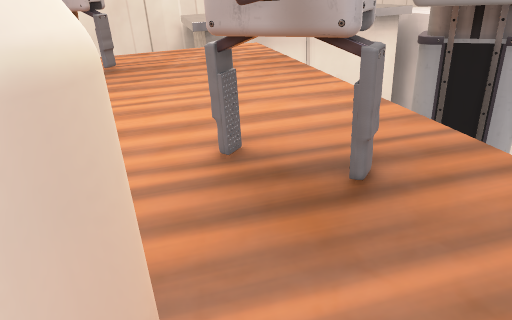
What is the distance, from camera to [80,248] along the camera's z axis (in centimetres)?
8.1

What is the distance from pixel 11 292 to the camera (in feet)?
0.240

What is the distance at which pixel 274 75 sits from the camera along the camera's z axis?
598 mm

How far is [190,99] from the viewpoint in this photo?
49.3cm

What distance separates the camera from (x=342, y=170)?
0.284 meters

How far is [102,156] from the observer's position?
0.085m

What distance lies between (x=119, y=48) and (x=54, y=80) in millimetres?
2462

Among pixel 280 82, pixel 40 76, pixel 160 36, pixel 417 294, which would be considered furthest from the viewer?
pixel 160 36

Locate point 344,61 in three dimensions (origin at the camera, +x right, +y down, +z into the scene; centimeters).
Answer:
(47.5, -52.9, 200.6)

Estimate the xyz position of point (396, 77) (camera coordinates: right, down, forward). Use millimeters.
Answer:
(886, -520, 2356)

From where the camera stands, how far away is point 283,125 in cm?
38.2

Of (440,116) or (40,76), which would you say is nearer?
(40,76)

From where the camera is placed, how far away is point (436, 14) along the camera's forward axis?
0.743 m

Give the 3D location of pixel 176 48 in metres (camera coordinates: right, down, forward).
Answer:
(-0.508, -0.712, 2.385)

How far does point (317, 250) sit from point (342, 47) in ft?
0.421

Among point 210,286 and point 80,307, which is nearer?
point 80,307

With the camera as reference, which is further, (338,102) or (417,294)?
(338,102)

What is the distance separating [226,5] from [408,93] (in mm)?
2245

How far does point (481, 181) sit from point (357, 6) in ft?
0.485

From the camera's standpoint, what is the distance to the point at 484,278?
175 millimetres

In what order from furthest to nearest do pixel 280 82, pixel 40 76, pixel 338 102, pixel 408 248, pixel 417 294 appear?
pixel 280 82
pixel 338 102
pixel 408 248
pixel 417 294
pixel 40 76

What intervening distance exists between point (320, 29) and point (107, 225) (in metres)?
0.183

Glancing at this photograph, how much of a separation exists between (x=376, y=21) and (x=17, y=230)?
2.144 m
